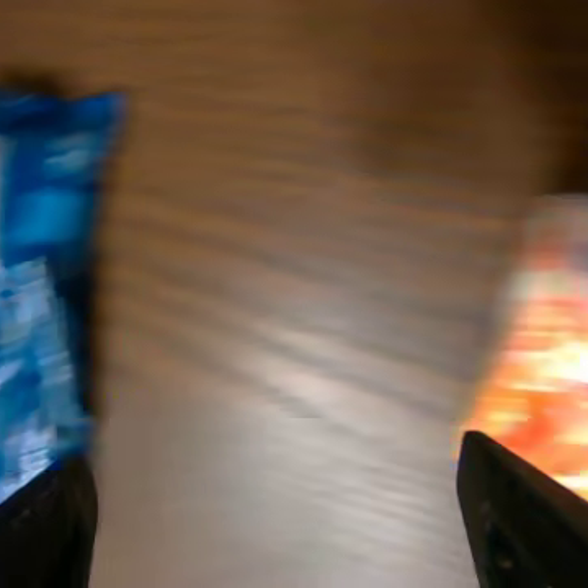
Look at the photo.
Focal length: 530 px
Prompt: What depth does the camera see the blue packet @ (28, 146) at in inches? Return JSON.
Response: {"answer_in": 6.9}

Prompt: The blue packet @ (28, 146), left or right of the fingertips, and how much in inches? Return JSON. Count right as positive.
Response: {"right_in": -3.1}

